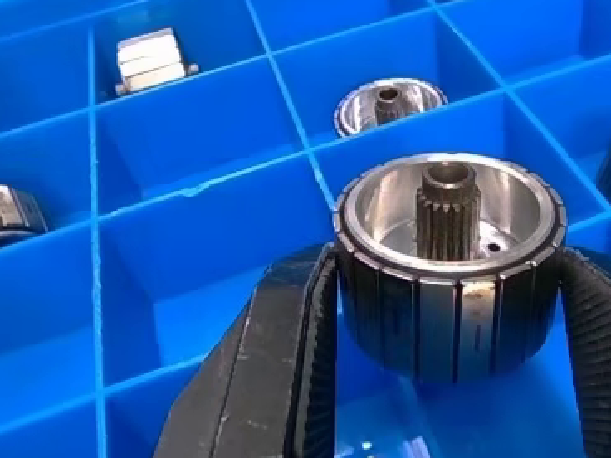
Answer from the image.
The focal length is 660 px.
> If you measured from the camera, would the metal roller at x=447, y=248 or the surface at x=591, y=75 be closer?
metal roller at x=447, y=248
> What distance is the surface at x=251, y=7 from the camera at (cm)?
21
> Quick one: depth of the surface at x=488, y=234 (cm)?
10
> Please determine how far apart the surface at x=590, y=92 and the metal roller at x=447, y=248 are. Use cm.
9
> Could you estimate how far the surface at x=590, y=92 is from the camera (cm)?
16
